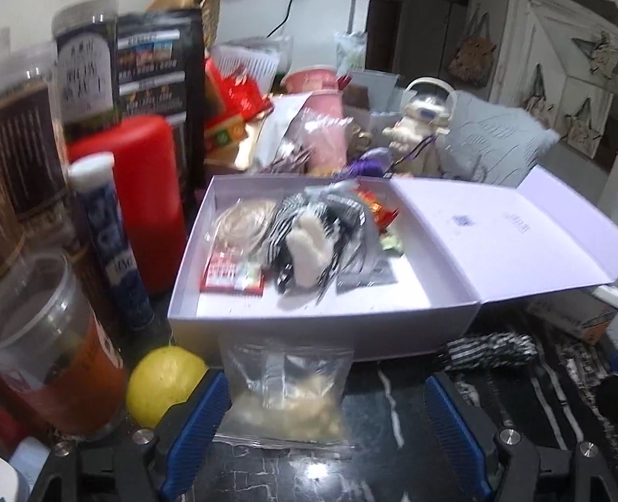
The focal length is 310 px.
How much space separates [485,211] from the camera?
0.314 meters

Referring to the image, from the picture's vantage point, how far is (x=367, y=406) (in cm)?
19.1

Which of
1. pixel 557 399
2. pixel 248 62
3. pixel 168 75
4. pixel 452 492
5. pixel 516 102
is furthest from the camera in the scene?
pixel 516 102

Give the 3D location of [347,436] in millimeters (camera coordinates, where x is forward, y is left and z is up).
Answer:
(172, -25, -121)

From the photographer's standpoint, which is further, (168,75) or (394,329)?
(168,75)

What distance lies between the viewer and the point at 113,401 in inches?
5.98

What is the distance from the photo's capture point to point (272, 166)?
37.0 cm

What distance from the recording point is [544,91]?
1.430 m

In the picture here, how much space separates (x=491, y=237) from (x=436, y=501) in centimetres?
24.4

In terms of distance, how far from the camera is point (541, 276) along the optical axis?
221 mm

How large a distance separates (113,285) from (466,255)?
29.1 centimetres

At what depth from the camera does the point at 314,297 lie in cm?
27.1

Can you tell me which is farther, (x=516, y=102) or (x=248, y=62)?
(x=516, y=102)

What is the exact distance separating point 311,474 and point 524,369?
21.5 cm

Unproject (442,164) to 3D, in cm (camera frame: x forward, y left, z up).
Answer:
(40.1, -18.9, 13.0)

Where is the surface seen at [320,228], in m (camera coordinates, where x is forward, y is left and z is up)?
(0.270, -0.010, 0.020)

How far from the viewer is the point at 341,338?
19.9 cm

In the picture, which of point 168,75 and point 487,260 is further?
point 168,75

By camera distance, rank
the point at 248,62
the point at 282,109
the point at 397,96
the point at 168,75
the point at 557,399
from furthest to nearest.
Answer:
the point at 397,96 → the point at 248,62 → the point at 282,109 → the point at 168,75 → the point at 557,399

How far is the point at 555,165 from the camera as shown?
5.533ft

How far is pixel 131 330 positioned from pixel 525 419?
1.122ft

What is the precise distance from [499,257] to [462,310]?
0.279 ft
